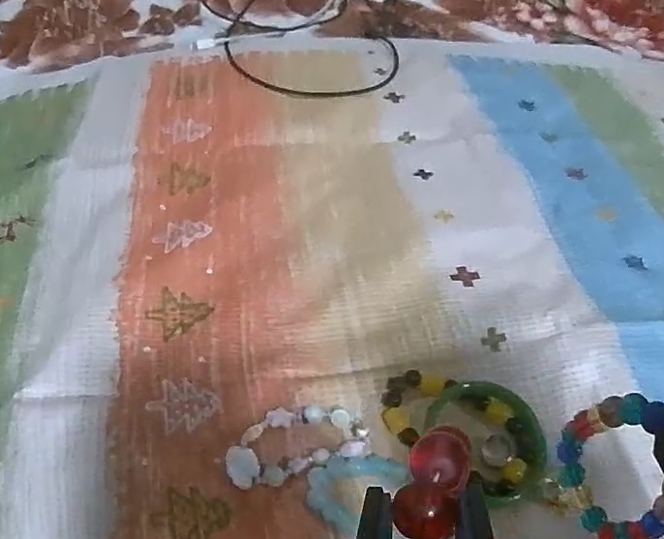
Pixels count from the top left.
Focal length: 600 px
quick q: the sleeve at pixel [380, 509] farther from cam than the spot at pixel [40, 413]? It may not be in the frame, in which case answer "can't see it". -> can't see it
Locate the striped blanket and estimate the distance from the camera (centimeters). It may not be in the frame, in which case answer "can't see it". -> [25, 266], 38.4 cm
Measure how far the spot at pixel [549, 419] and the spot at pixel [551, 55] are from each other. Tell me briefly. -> ~50.9 cm
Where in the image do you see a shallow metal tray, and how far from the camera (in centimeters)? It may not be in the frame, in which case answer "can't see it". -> can't see it
